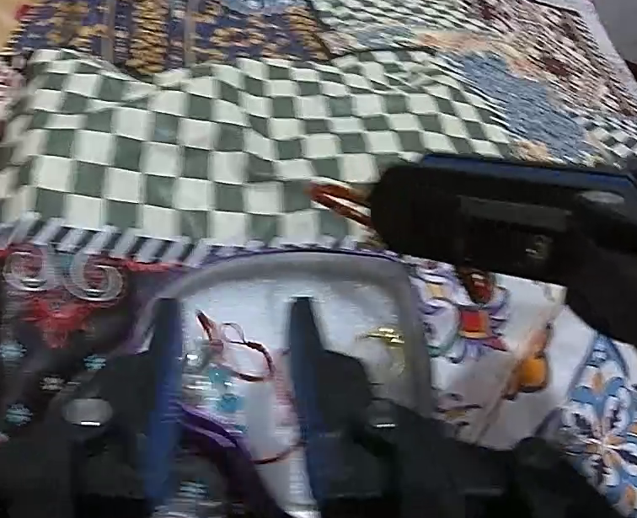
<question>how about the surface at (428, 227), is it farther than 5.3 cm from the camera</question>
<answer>Yes</answer>
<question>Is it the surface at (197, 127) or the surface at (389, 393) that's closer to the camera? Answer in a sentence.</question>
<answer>Of the surface at (197, 127) and the surface at (389, 393), the one in front from the camera's view is the surface at (389, 393).</answer>
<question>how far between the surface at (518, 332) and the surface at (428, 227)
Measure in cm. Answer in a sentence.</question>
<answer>A straight line from the surface at (518, 332) to the surface at (428, 227) would be 14.5 cm long.</answer>
